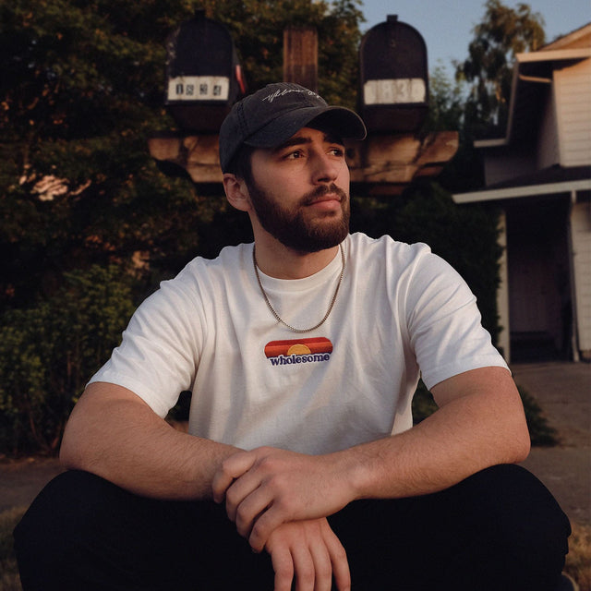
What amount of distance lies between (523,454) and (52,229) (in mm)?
9155

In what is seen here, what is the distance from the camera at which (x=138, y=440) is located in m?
1.63

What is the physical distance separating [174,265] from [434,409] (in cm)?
635

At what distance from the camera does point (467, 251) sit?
338 inches

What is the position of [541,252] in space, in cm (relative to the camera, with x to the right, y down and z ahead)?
(559, -97, 1338)

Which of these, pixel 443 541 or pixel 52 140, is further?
pixel 52 140

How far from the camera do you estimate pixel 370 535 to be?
5.63 feet

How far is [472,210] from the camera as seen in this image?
354 inches

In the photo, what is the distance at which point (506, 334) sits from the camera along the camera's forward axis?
9664mm

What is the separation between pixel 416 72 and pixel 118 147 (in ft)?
23.3

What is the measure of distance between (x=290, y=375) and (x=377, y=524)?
53 cm

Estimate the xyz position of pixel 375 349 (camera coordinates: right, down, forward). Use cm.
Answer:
(26, 18, 195)

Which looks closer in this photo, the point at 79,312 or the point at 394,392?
the point at 394,392

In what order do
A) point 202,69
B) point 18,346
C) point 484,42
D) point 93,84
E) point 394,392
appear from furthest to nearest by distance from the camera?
point 484,42
point 93,84
point 18,346
point 202,69
point 394,392

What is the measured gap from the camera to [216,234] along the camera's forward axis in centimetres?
1125

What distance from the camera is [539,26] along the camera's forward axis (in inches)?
912

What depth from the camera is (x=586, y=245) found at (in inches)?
395

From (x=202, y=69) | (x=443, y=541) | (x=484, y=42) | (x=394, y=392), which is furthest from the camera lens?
(x=484, y=42)

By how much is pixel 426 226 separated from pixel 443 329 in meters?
7.22

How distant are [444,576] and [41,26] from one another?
9435 millimetres

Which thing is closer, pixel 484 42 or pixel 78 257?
pixel 78 257

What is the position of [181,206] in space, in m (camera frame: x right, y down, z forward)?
(-2.11, -1.65, 10.90)

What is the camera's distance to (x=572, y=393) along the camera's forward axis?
6656 mm
